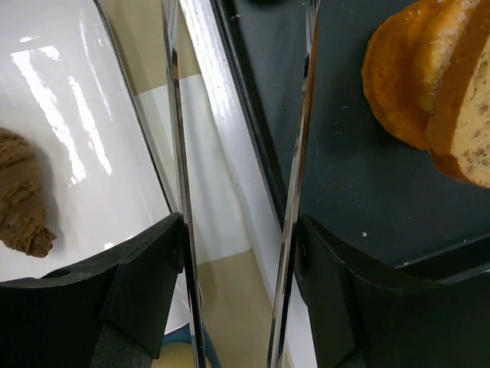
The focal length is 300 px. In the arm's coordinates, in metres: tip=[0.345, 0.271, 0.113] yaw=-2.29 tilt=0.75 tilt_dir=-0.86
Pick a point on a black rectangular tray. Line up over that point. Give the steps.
Black rectangular tray: at (377, 191)
Going straight down, the gripper lands at: (230, 192)
Offset right in the image: about 0.127 m
Offset up in the image: about -0.002 m
Image right, in the arm's axes = (cos(yaw), sin(yaw)) = (cos(-2.29), sin(-2.29)) = (-0.659, -0.752)
Image up, in the arm's axes = (-sin(yaw), cos(yaw)) = (0.752, -0.659)
Move = offset right * image right + offset up * image up = 0.127 * (-0.659, -0.752) + (-0.002) * (0.752, -0.659) = (-0.085, -0.094) m
Goal = tip + move = (0.345, 0.271) + (-0.085, -0.094) = (0.260, 0.177) m
Length of the move = sqrt((-0.085)^2 + (-0.094)^2) = 0.127 m
Lined up to begin with (within 0.02 m)? 0.127 >= 0.02, so no
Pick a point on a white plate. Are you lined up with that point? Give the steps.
White plate: at (65, 97)
Going straight down, the gripper lands at: (230, 192)
Offset right in the image: about -0.115 m
Offset up in the image: about 0.069 m
Image right, in the arm's axes = (cos(yaw), sin(yaw)) = (cos(-2.29), sin(-2.29)) = (-0.659, -0.752)
Image up, in the arm's axes = (-sin(yaw), cos(yaw)) = (0.752, -0.659)
Move = offset right * image right + offset up * image up = -0.115 * (-0.659, -0.752) + 0.069 * (0.752, -0.659) = (0.128, 0.041) m
Goal = tip + move = (0.345, 0.271) + (0.128, 0.041) = (0.473, 0.312) m
Length of the move = sqrt(0.128^2 + 0.041^2) = 0.134 m
Lined up (within 0.02 m)? 0.134 >= 0.02, so no
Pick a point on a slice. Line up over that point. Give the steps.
Slice: at (458, 128)
Going straight down, the gripper lands at: (230, 192)
Offset right in the image: about 0.104 m
Offset up in the image: about 0.046 m
Image right, in the arm's axes = (cos(yaw), sin(yaw)) = (cos(-2.29), sin(-2.29)) = (-0.659, -0.752)
Image up, in the arm's axes = (-sin(yaw), cos(yaw)) = (0.752, -0.659)
Move = offset right * image right + offset up * image up = 0.104 * (-0.659, -0.752) + 0.046 * (0.752, -0.659) = (-0.034, -0.109) m
Goal = tip + move = (0.345, 0.271) + (-0.034, -0.109) = (0.311, 0.162) m
Length of the move = sqrt((-0.034)^2 + (-0.109)^2) = 0.114 m
Lined up to begin with (within 0.02 m)? 0.114 >= 0.02, so no
